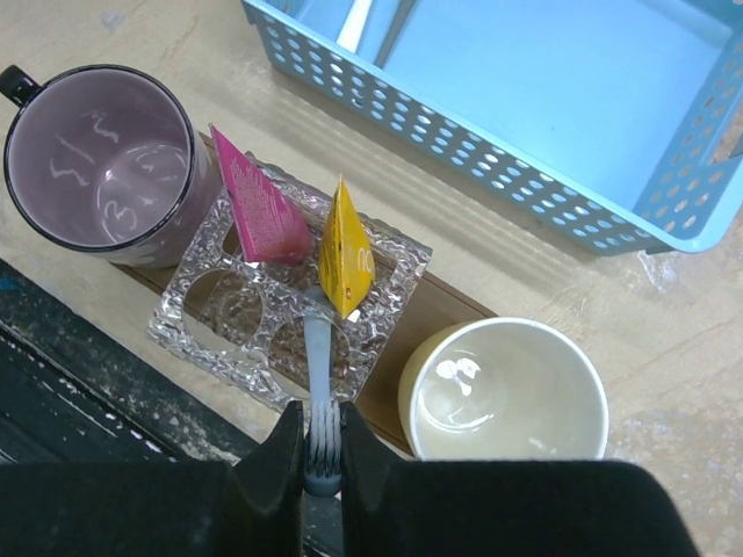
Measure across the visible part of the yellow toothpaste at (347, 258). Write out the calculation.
Real size ~ 4.3 cm
Endpoints: (347, 185), (347, 318)
Size in the image = 318 - 185 = 133 px
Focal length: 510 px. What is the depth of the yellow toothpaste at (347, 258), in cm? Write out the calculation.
Depth = focal length * real size / size in the image = 510 * 4.3 / 133 = 16.5 cm
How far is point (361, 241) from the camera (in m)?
0.167
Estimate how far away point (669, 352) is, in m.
0.330
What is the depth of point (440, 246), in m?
0.339
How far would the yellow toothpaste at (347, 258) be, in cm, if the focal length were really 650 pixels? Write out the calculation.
Depth = focal length * real size / size in the image = 650 * 4.3 / 133 = 21.0 cm
